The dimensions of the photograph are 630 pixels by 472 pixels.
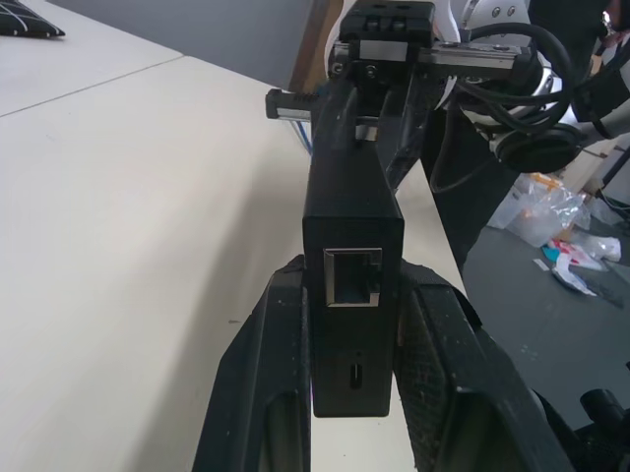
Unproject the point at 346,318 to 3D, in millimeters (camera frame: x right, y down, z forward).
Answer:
(7, 17, 83)

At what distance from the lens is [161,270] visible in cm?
22.3

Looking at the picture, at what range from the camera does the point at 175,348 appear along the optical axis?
186 millimetres

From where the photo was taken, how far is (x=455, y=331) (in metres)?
0.07

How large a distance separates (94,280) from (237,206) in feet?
0.40

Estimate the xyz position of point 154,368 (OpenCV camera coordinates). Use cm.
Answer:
(-7.3, 5.9, 17.4)

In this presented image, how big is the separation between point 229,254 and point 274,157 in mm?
166

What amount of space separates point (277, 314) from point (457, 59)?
0.14 m

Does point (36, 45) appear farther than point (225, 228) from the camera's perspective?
Yes

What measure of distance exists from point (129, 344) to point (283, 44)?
806mm

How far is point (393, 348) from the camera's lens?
3.30 inches

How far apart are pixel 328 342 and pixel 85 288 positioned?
0.535 ft

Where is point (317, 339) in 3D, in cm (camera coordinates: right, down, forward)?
(0.1, 2.2, 8.5)

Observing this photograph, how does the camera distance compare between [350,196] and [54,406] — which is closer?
[350,196]

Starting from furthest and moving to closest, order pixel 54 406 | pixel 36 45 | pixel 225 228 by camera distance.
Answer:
pixel 36 45 > pixel 225 228 > pixel 54 406

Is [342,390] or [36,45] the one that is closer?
[342,390]

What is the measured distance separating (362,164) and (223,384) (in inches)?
2.49

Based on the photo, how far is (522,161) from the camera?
35.7 cm

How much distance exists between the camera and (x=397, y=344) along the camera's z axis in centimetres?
8.3

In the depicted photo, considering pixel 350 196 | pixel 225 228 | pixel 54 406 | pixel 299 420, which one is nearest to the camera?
pixel 299 420

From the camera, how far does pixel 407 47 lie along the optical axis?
15.0 centimetres

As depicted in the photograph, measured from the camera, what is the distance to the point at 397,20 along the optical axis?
0.501 ft

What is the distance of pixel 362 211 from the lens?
7.8 cm
